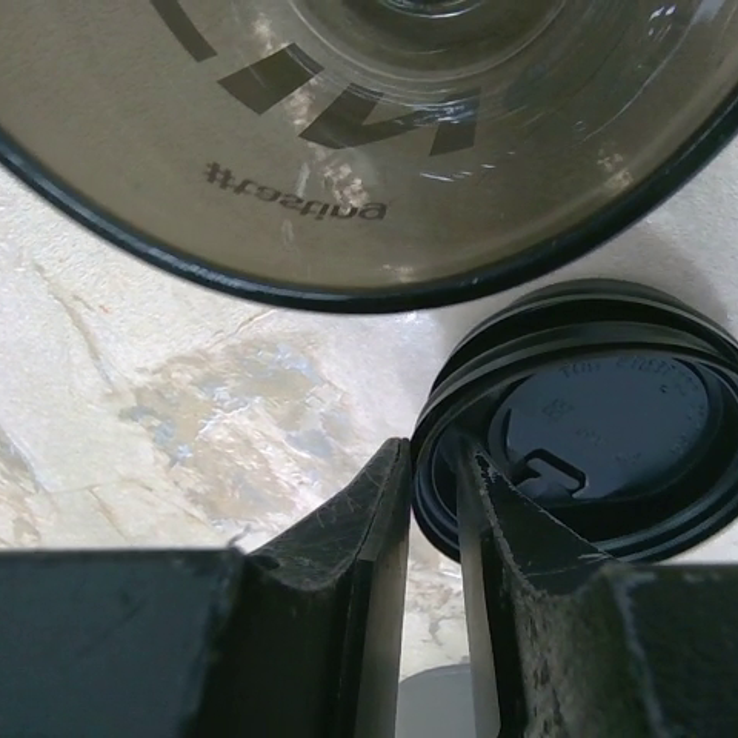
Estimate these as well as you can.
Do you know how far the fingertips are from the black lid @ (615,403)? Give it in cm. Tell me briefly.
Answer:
Estimated at 5.3 cm.
